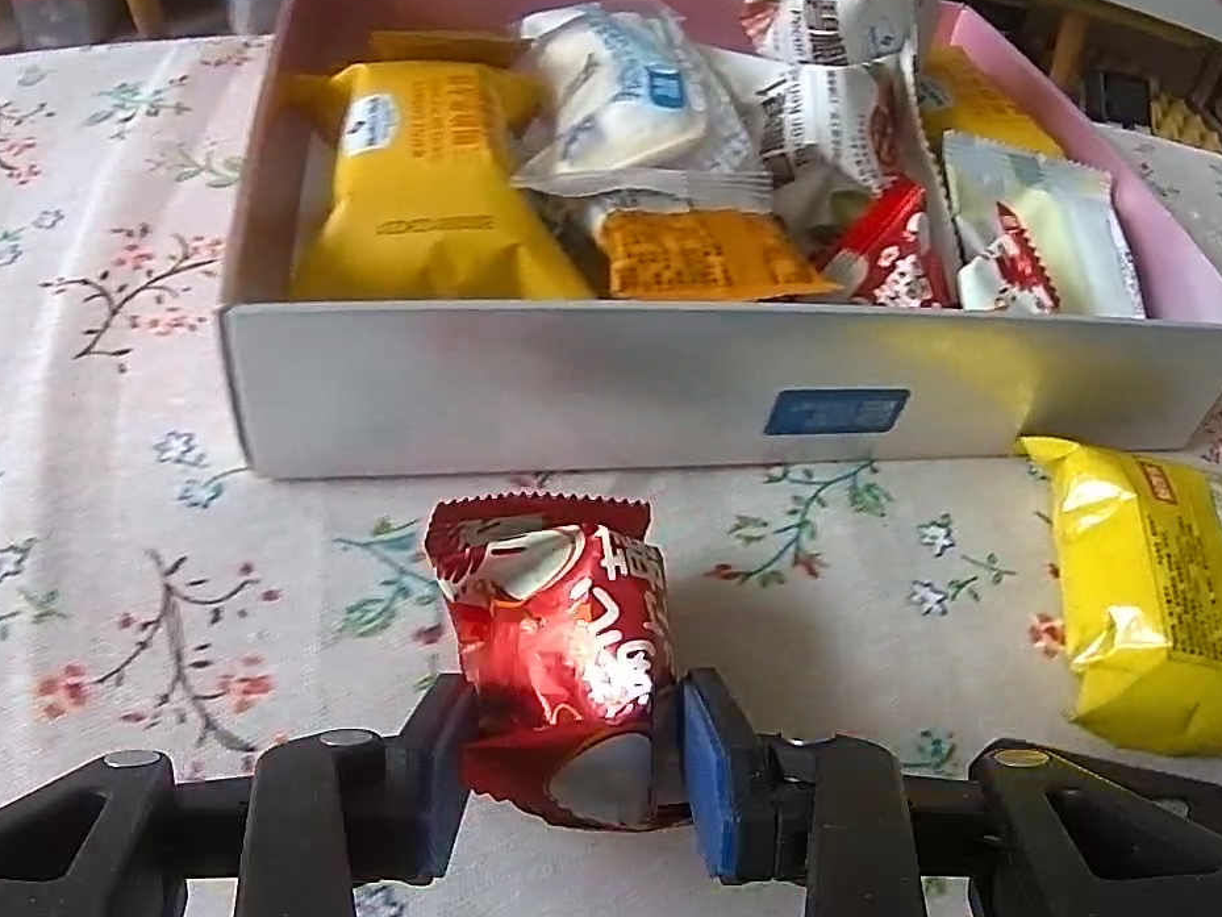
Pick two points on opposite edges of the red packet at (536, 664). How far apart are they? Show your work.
Actual size ~ 3.0 cm
Edges: (463, 671), (670, 653)
Apparent size = sqrt((670 - 463)**2 + (671 - 653)**2) = 208 px
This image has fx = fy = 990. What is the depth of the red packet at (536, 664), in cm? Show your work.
Distance = focal length * actual size / apparent size = 990 * 3.0 / 208 = 14.3 cm
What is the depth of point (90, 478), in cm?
19.5
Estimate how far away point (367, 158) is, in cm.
20.8
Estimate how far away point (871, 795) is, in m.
0.088
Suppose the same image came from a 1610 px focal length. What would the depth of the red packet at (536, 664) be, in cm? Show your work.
Distance = focal length * actual size / apparent size = 1610 * 3.0 / 208 = 23.2 cm
